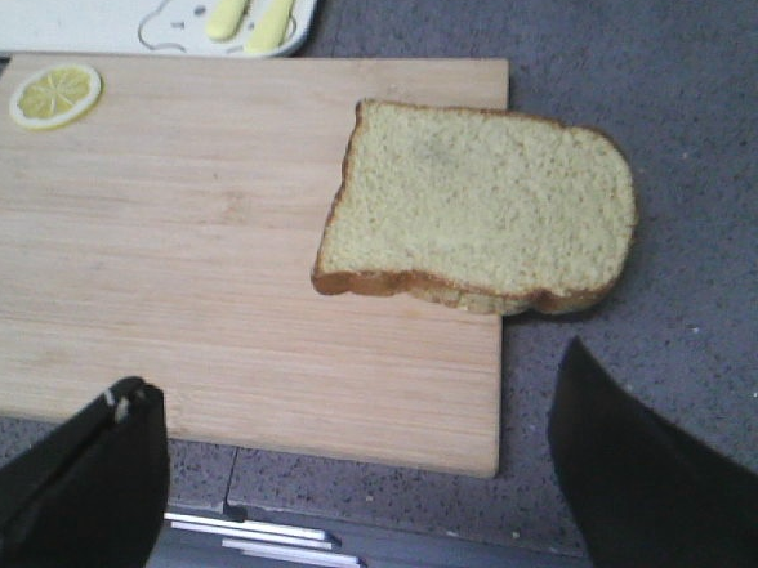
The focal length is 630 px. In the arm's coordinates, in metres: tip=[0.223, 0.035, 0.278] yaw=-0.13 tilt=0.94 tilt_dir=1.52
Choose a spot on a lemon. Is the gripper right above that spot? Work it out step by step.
Lemon: pixel (59, 92)
Going straight down, the gripper lands at: (408, 545)
Offset right in the picture ≈ -0.199 m
Offset up in the picture ≈ 0.265 m
Picture right, in the arm's axes = (cos(yaw), sin(yaw)) = (cos(-0.13), sin(-0.13)) = (0.992, -0.130)
Picture up, in the arm's axes = (-sin(yaw), cos(yaw)) = (0.130, 0.992)
Move = offset right × picture right + offset up × picture up = -0.199 × (0.992, -0.130) + 0.265 × (0.130, 0.992) = (-0.163, 0.289) m
Target = tip + move = (0.223, 0.035) + (-0.163, 0.289) = (0.060, 0.324) m
Distance to move = √((-0.163)² + 0.289²) = 0.332 m
Lined up (within 0.02 m)? 0.332 ≥ 0.02, so no
